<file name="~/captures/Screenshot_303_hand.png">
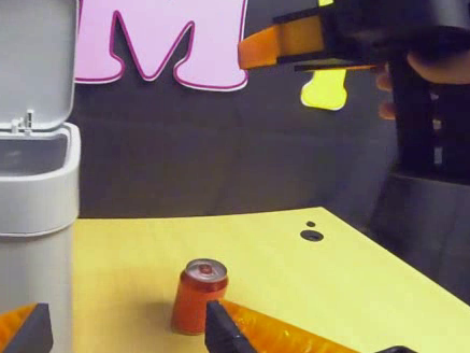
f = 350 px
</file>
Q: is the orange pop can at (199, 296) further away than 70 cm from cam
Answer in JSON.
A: {"result": false}
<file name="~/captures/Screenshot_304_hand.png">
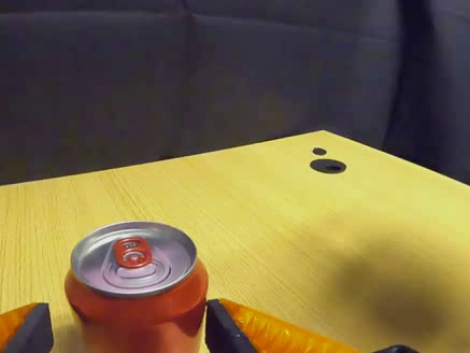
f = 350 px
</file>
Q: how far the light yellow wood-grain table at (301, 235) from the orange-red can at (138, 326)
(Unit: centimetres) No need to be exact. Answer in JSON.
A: {"result_cm": 28}
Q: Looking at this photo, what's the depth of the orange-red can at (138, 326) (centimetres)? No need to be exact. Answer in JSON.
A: {"result_cm": 12}
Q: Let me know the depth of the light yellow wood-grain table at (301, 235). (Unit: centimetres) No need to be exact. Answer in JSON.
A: {"result_cm": 38}
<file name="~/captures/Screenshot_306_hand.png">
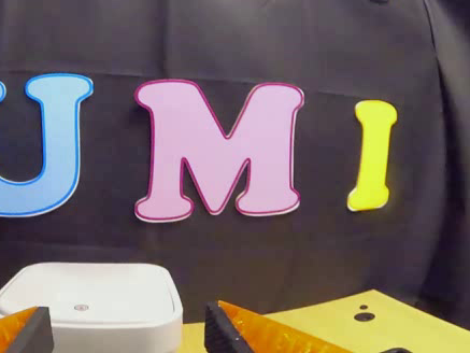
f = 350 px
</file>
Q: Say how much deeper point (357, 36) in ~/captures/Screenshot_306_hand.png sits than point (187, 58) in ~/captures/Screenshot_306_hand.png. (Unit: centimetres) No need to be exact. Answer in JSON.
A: {"result_cm": 13}
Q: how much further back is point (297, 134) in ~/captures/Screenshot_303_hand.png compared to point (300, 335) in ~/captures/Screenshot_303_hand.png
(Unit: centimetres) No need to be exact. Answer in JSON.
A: {"result_cm": 68}
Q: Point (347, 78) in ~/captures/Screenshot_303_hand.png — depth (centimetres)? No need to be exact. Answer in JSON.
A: {"result_cm": 78}
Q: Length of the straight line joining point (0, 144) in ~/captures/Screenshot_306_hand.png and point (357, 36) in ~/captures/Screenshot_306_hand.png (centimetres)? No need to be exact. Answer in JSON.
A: {"result_cm": 87}
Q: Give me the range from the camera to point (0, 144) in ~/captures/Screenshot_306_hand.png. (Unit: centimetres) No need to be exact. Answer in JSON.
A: {"result_cm": 53}
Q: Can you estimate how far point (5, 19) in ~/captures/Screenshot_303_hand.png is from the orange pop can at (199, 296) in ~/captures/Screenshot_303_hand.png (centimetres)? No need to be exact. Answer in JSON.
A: {"result_cm": 43}
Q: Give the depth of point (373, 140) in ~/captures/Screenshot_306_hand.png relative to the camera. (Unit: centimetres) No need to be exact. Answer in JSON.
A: {"result_cm": 83}
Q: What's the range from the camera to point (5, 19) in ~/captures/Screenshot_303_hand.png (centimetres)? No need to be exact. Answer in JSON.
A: {"result_cm": 27}
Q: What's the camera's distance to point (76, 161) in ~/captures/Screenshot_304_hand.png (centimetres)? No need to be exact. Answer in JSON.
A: {"result_cm": 44}
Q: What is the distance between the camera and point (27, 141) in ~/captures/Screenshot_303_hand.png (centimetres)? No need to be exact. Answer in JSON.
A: {"result_cm": 34}
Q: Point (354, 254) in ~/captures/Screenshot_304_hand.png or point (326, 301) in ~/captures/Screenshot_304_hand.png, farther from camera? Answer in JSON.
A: {"result": "point (354, 254) in ~/captures/Screenshot_304_hand.png"}
